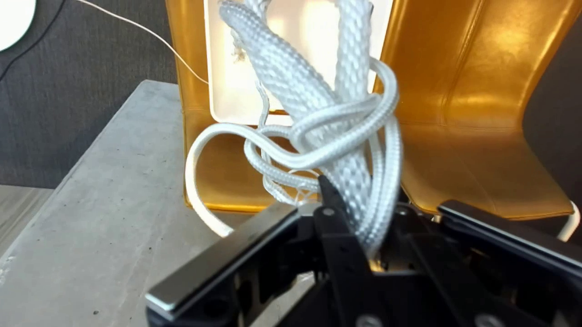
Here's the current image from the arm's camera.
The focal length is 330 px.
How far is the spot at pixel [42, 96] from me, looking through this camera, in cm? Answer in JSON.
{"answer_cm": 157.6}
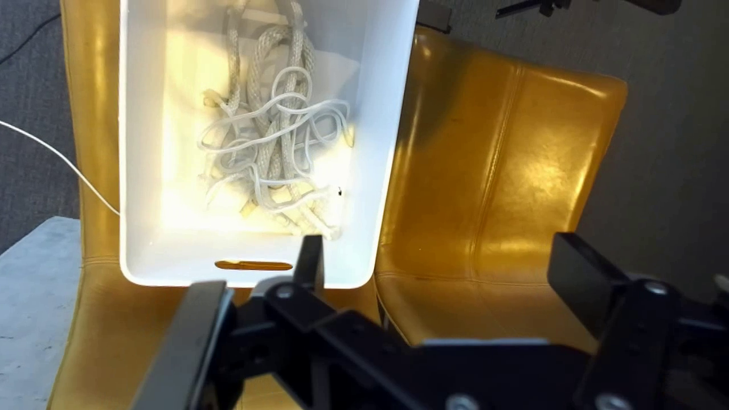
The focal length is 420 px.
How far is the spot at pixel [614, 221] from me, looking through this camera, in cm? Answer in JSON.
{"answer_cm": 189.1}
